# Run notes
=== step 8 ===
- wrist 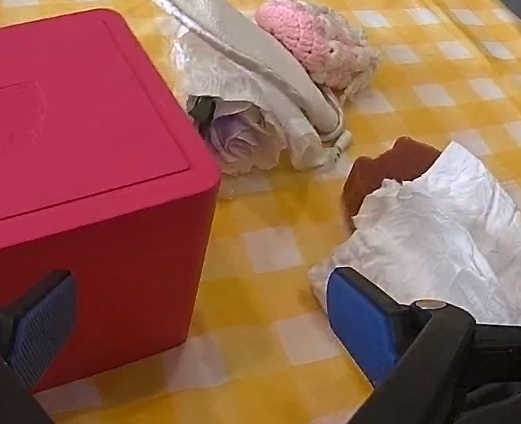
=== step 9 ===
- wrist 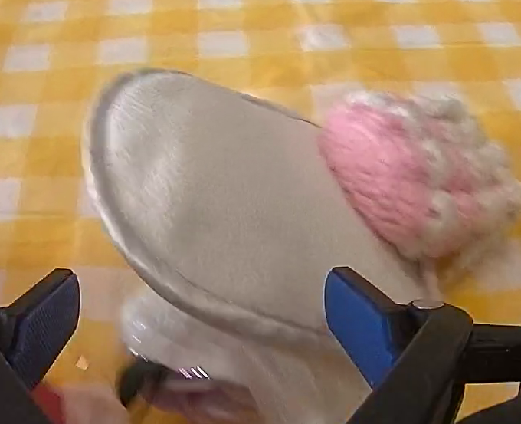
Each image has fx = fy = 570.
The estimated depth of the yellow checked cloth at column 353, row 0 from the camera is 36 centimeters.
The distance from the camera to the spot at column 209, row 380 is 16 centimeters.
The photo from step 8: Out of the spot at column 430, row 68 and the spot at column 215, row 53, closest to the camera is the spot at column 215, row 53.
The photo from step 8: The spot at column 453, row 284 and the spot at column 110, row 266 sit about 14 centimeters from each other.
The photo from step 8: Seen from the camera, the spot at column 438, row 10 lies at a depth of 52 centimeters.
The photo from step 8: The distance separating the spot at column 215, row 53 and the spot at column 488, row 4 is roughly 41 centimeters.
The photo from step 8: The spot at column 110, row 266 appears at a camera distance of 19 centimeters.
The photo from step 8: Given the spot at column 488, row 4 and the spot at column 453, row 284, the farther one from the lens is the spot at column 488, row 4.
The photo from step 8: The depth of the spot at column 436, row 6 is 53 centimeters.
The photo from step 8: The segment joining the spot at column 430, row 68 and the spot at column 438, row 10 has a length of 11 centimeters.
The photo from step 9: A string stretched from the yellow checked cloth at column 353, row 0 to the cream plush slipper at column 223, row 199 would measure 25 centimeters.
